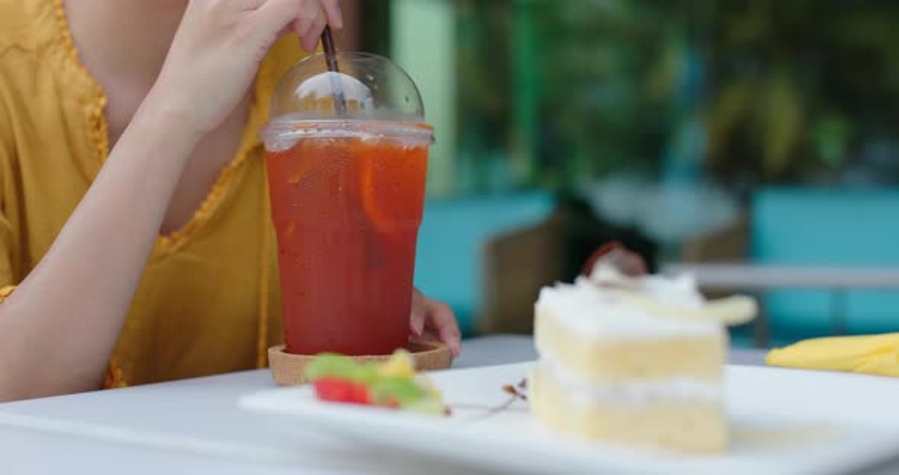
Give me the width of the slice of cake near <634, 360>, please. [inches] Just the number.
3.2
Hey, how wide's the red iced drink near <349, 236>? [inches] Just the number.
3.1
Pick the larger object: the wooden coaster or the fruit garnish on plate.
wooden coaster
